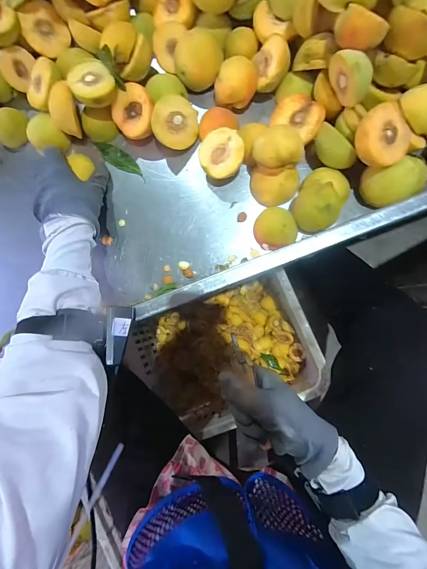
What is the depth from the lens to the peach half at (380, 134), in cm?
31.5
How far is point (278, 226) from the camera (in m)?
0.353
